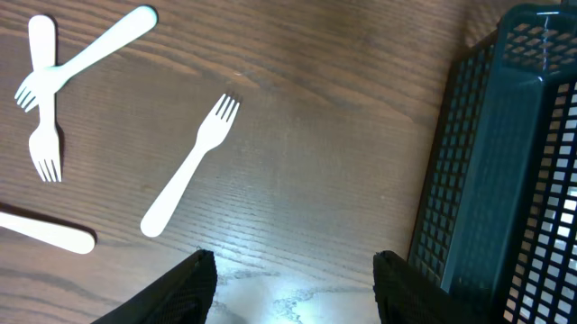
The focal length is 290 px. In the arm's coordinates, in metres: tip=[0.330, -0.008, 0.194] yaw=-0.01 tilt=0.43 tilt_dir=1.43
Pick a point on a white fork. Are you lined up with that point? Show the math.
White fork: at (215, 126)
Where the gripper would land: (277, 189)
Gap right in the image: about -0.064 m
Gap up in the image: about 0.063 m
Image right, in the arm's axes = (cos(yaw), sin(yaw)) = (cos(-0.01), sin(-0.01)) = (1.000, -0.010)
Image up, in the arm's axes = (-sin(yaw), cos(yaw)) = (0.010, 1.000)
Move = gap right * image right + gap up * image up = -0.064 * (1.000, -0.010) + 0.063 * (0.010, 1.000) = (-0.063, 0.064) m
New position = tip + move = (0.330, -0.008) + (-0.063, 0.064) = (0.267, 0.056) m
Distance to move = sqrt((-0.063)^2 + 0.064^2) = 0.090 m
Lined up (within 0.02 m)? 0.090 >= 0.02, so no
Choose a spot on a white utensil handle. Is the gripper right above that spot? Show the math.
White utensil handle: at (67, 238)
Where the gripper would land: (277, 189)
Gap right in the image: about -0.210 m
Gap up in the image: about -0.051 m
Image right, in the arm's axes = (cos(yaw), sin(yaw)) = (cos(-0.01), sin(-0.01)) = (1.000, -0.010)
Image up, in the arm's axes = (-sin(yaw), cos(yaw)) = (0.010, 1.000)
Move = gap right * image right + gap up * image up = -0.210 * (1.000, -0.010) + (-0.051) * (0.010, 1.000) = (-0.211, -0.049) m
New position = tip + move = (0.330, -0.008) + (-0.211, -0.049) = (0.119, -0.057) m
Distance to move = sqrt((-0.211)^2 + (-0.049)^2) = 0.217 m
Lined up (within 0.02 m)? 0.217 >= 0.02, so no
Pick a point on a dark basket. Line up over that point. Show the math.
Dark basket: at (493, 248)
Where the gripper would land: (277, 189)
Gap right in the image: about 0.230 m
Gap up in the image: about -0.061 m
Image right, in the arm's axes = (cos(yaw), sin(yaw)) = (cos(-0.01), sin(-0.01)) = (1.000, -0.010)
Image up, in the arm's axes = (-sin(yaw), cos(yaw)) = (0.010, 1.000)
Move = gap right * image right + gap up * image up = 0.230 * (1.000, -0.010) + (-0.061) * (0.010, 1.000) = (0.229, -0.063) m
New position = tip + move = (0.330, -0.008) + (0.229, -0.063) = (0.559, -0.071) m
Distance to move = sqrt(0.229^2 + (-0.063)^2) = 0.238 m
Lined up to begin with (within 0.02 m)? 0.238 >= 0.02, so no
